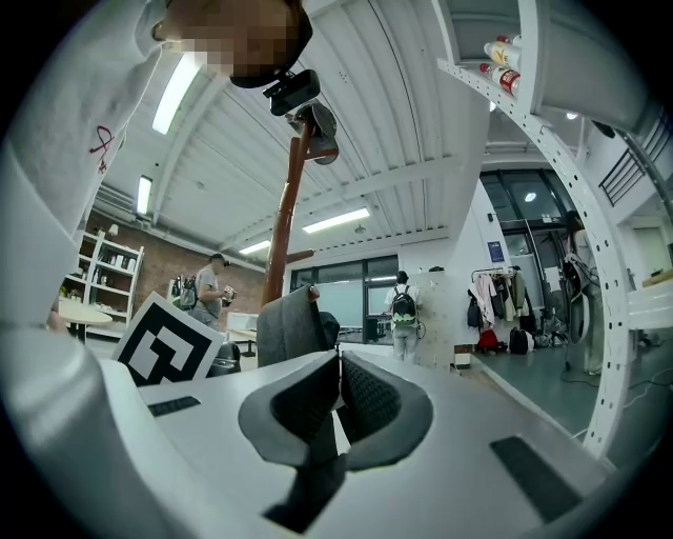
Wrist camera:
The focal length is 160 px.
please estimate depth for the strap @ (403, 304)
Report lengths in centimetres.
About 203.1 cm from the camera.
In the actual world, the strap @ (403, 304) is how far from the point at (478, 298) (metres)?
That's roughly 1.609 m.
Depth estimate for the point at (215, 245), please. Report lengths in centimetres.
That's 376.9 cm.
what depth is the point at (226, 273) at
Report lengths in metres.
Close to 4.225 m.
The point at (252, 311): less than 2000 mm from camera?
no
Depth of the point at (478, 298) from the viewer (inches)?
About 88.8 in from the camera.
